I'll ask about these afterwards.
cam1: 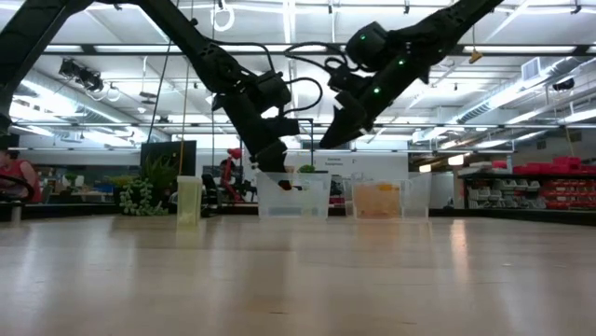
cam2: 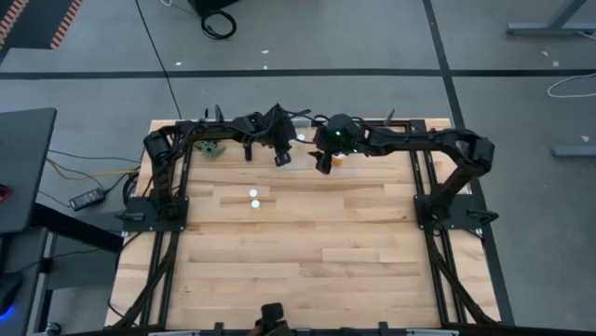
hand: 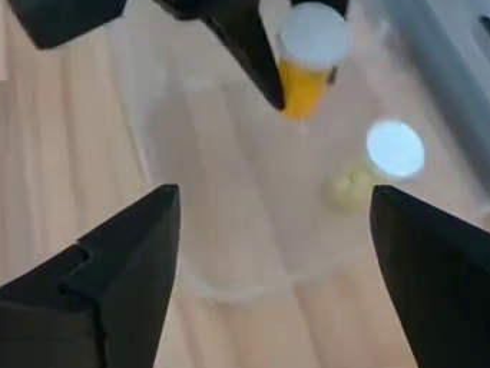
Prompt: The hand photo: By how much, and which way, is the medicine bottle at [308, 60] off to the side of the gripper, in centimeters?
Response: Roughly 1.6cm to the right for the medicine bottle at [308, 60].

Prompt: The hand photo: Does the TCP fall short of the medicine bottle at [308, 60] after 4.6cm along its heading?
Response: Yes

